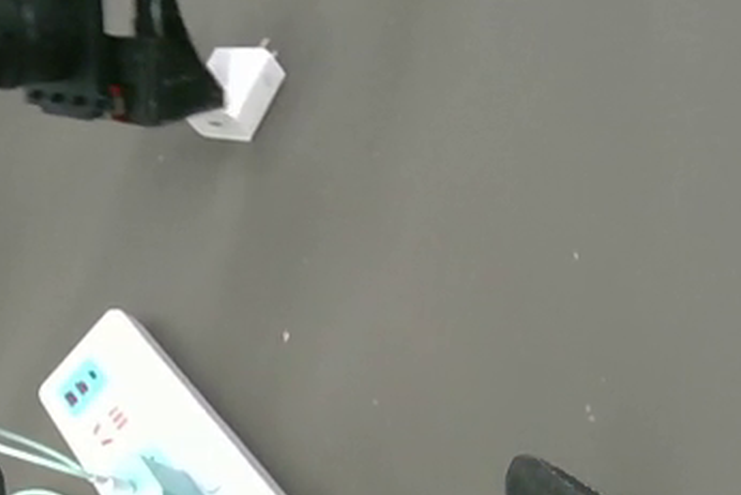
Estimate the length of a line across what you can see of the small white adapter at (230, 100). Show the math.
Physical size ≈ 6.9 cm
Endpoints: (212, 137), (257, 47)
Size in pixels = √((257 − 212)² + (137 − 47)²) = 101 px
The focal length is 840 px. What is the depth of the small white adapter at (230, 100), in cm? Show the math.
Depth = focal length × physical size ÷ size in pixels = 840 × 6.9 ÷ 101 = 57.4 cm
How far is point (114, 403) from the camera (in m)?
0.507
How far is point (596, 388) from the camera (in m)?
0.394
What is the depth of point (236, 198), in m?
0.578
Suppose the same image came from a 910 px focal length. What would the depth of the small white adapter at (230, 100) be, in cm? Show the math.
Depth = focal length × physical size ÷ size in pixels = 910 × 6.9 ÷ 101 = 62.2 cm
